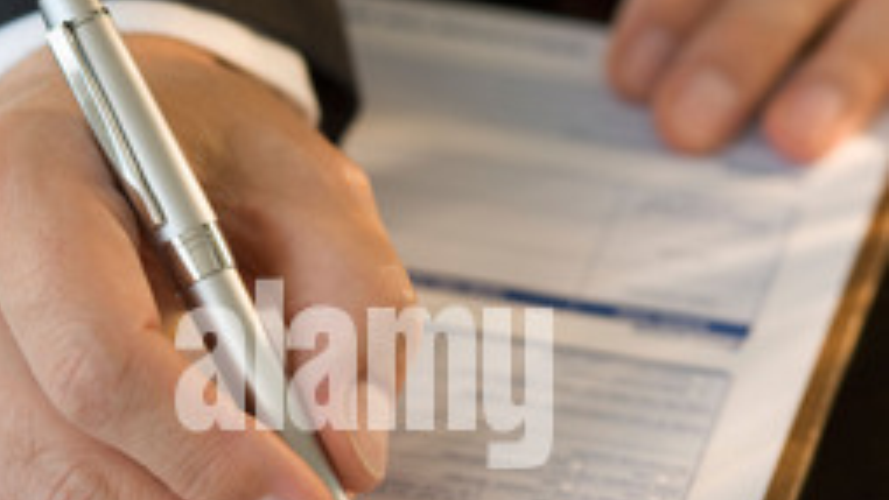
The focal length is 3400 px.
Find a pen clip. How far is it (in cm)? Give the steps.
Position in the image: (106, 124)
Edge pixels: (57, 26), (159, 229)
Size in pixels = √((159 − 57)² + (229 − 26)²) = 227 px
Actual size ≈ 3.8 cm
Depth = focal length × actual size / size in pixels = 3400 × 3.8 / 227 = 56.9 cm
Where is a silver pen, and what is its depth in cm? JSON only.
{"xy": [201, 263], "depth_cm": 56.3}
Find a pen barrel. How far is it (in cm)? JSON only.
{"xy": [271, 400], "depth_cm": 56.3}
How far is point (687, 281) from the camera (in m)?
0.690
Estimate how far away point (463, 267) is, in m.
0.694
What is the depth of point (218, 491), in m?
0.560
